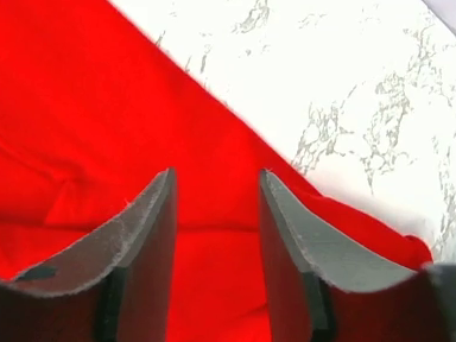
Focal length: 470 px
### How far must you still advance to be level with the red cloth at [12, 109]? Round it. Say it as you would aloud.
three inches

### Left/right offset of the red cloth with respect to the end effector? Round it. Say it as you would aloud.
four inches left

